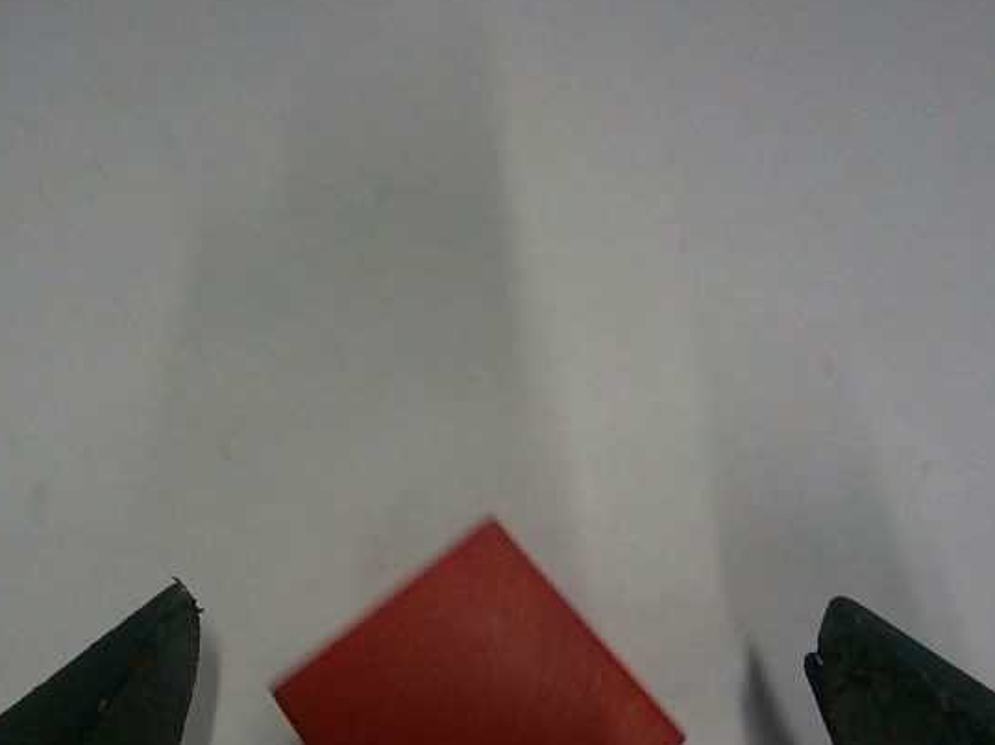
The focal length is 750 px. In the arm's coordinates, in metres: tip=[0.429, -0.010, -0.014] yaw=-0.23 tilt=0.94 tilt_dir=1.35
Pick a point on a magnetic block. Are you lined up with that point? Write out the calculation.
Magnetic block: pixel (479, 718)
Going straight down, the gripper lands at: (508, 618)
Error right in the image ≈ -0.004 m
Error up in the image ≈ -0.013 m
Image right, in the arm's axes = (cos(yaw), sin(yaw)) = (cos(-0.23), sin(-0.23)) = (0.974, -0.228)
Image up, in the arm's axes = (-sin(yaw), cos(yaw)) = (0.228, 0.974)
Move = error right · image right + error up · image up = -0.004 · (0.974, -0.228) + (-0.013) · (0.228, 0.974) = (-0.007, -0.012) m
Target = tip + move = (0.429, -0.010) + (-0.007, -0.012) = (0.422, -0.022) m
Distance to move = √((-0.007)² + (-0.012)²) = 0.014 m
Lined up (within 0.02 m)? 0.014 < 0.02, so yes
